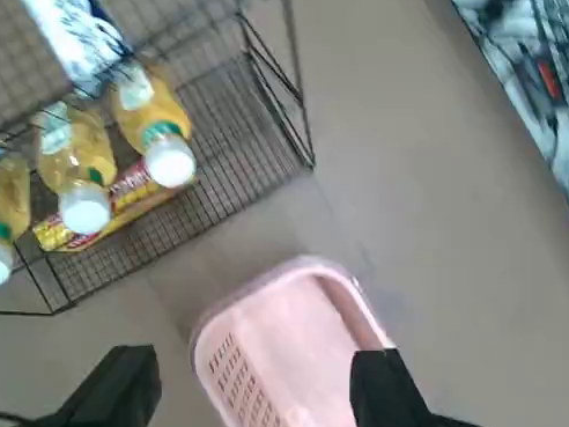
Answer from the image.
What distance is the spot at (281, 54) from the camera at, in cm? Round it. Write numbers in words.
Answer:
Sixty-five centimetres
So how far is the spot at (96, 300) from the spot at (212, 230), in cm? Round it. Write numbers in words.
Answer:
Nineteen centimetres
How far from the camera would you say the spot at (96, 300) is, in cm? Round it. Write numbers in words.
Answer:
Sixty-four centimetres
